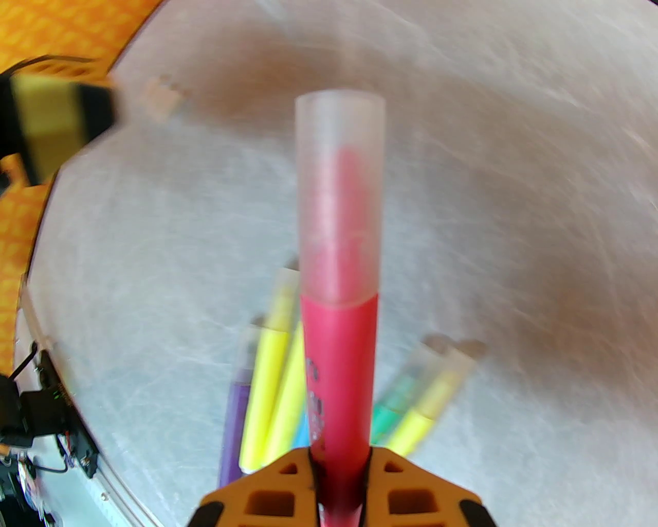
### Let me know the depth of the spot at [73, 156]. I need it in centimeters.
9.5 cm

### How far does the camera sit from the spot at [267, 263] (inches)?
8.3 in

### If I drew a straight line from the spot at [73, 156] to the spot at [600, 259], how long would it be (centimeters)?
24.7 cm

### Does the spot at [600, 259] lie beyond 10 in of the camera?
no

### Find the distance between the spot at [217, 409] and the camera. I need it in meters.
0.218 m

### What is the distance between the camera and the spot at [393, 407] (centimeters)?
16.6 cm

